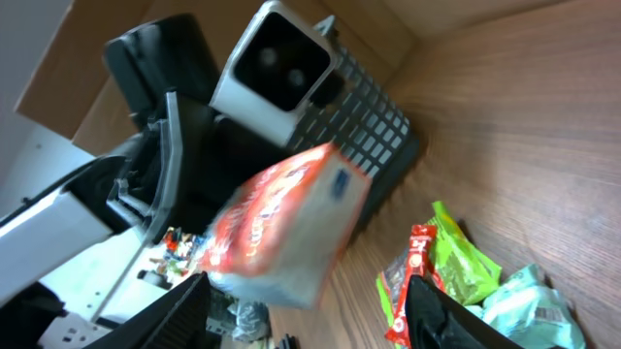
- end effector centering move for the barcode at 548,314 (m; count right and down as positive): [0.204, 0.147]
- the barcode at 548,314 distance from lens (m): 0.264
